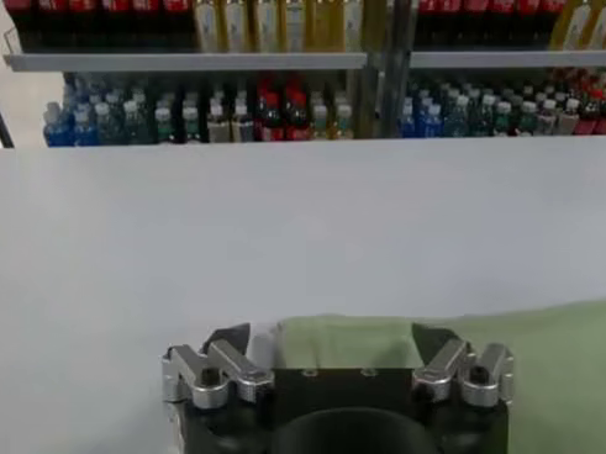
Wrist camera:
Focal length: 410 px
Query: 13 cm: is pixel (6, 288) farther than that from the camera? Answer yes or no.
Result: Yes
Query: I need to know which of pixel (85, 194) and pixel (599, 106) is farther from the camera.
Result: pixel (599, 106)
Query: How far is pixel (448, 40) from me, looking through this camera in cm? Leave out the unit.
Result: 109.9
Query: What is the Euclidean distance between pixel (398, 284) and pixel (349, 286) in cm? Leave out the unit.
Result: 3.2
